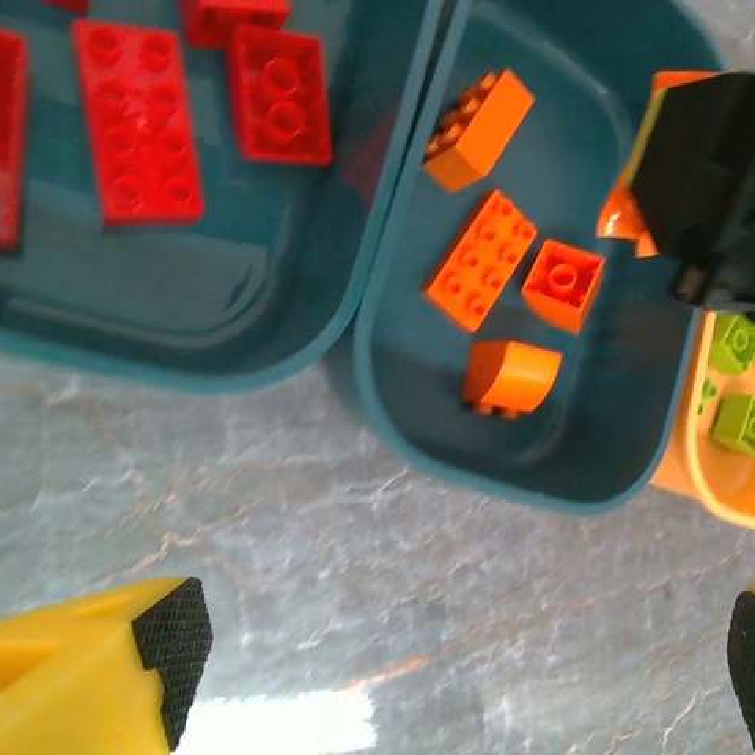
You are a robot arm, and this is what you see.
The z-distance from the camera to the light green brick located at x=743, y=428 is 38 centimeters.
End to end, the orange brick located at x=477, y=129 spans about 6 centimeters.
The range from the camera to the orange brick located at x=477, y=129 is 27 centimeters.
